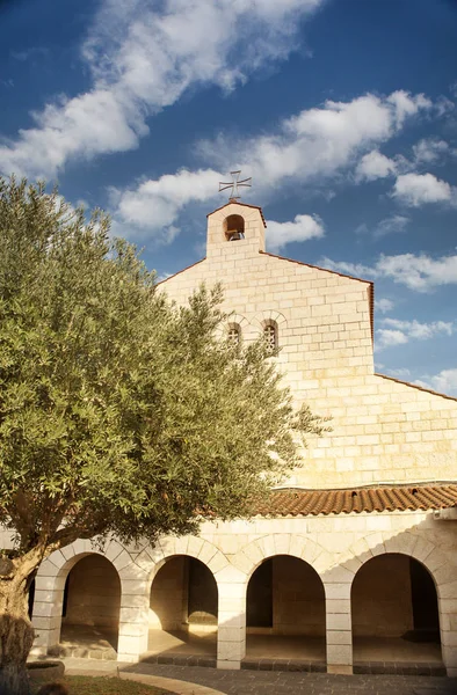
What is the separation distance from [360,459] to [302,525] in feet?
13.4

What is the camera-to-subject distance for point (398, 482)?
16.2 m

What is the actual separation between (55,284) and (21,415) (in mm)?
2003

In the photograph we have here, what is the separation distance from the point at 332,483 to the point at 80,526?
31.0 feet

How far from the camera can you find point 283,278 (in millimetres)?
19766

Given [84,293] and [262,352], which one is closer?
[84,293]

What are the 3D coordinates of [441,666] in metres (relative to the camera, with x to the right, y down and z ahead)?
(4.55, 6.82, 12.12)

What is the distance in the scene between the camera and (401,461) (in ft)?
54.0

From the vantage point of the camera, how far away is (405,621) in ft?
52.8

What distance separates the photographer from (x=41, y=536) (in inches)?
356

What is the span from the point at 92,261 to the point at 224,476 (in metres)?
3.95

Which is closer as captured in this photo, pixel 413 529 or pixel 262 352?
pixel 262 352

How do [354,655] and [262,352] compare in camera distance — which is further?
[354,655]

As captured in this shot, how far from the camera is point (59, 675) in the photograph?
9.80 metres

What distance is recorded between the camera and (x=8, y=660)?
8367 mm

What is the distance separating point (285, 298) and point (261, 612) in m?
10.1

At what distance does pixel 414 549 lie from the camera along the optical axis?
12.8 m

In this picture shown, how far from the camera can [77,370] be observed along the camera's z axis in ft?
25.1

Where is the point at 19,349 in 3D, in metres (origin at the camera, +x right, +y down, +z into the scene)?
(-2.65, 0.02, 7.19)

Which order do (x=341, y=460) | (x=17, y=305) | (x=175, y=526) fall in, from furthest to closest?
(x=341, y=460) → (x=175, y=526) → (x=17, y=305)

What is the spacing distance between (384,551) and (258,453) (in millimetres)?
5383

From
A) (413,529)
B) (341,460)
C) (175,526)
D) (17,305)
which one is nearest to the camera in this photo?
(17,305)

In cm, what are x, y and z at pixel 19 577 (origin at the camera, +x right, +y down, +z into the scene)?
(-327, 360, 887)
